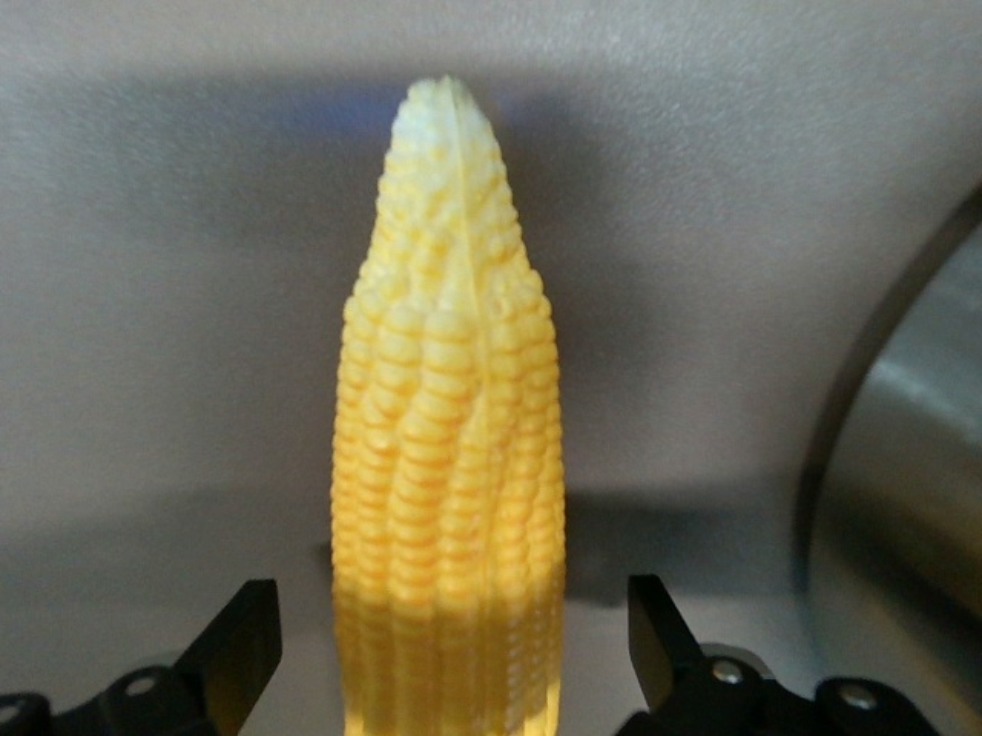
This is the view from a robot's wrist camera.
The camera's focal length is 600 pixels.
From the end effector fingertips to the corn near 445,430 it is 8cm.
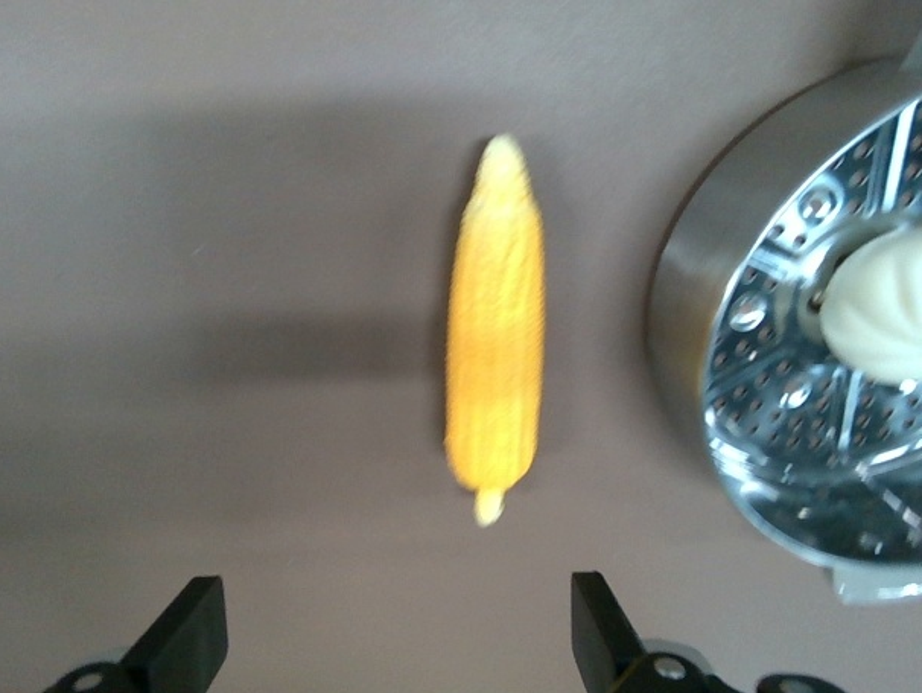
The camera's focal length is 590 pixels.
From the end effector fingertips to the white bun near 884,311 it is 27cm.
